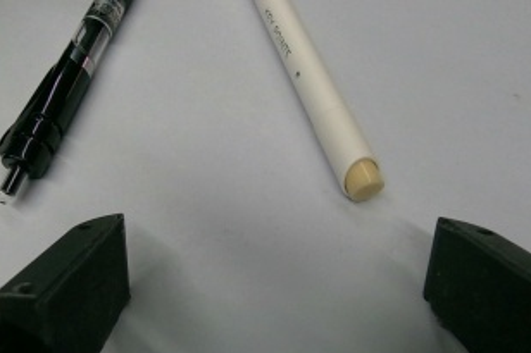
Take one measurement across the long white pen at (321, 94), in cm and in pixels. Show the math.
True size: about 1.2 cm
Opposite edges: (303, 104), (335, 88)
Size in pixels = sqrt((335 - 303)^2 + (104 - 88)^2) = 36 px
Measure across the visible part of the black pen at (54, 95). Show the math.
True size: about 1.4 cm
Opposite edges: (39, 87), (77, 107)
Size in pixels = sqrt((77 - 39)^2 + (107 - 87)^2) = 43 px
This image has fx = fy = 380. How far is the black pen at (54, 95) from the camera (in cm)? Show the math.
Distance from the camera = focal length * true size / size in pixels = 380 * 1.4 / 43 = 12.4 cm
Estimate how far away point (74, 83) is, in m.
0.129
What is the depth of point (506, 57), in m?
0.149
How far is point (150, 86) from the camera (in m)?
0.140
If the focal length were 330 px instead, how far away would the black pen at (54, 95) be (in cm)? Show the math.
Distance from the camera = focal length * true size / size in pixels = 330 * 1.4 / 43 = 10.7 cm
